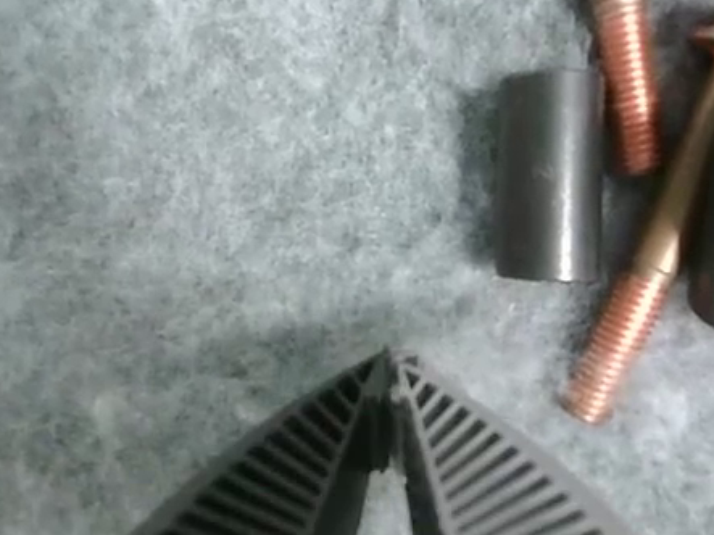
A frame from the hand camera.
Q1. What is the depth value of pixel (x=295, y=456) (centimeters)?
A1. Approximately 10.6 cm

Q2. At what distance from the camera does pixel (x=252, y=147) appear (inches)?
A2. Approximately 5.5 in

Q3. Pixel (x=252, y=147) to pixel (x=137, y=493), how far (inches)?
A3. Approximately 2.9 in

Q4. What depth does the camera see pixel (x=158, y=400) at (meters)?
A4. Approximately 0.148 m

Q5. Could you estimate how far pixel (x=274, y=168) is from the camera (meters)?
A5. Approximately 0.139 m

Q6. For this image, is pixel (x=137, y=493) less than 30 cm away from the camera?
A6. Yep

